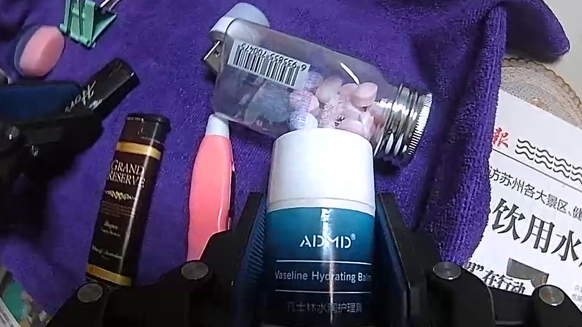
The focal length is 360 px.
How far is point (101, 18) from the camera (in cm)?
18.1
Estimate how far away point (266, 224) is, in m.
0.104
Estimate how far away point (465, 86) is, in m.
0.133
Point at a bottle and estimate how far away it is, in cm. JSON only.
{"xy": [279, 83], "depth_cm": 12.4}
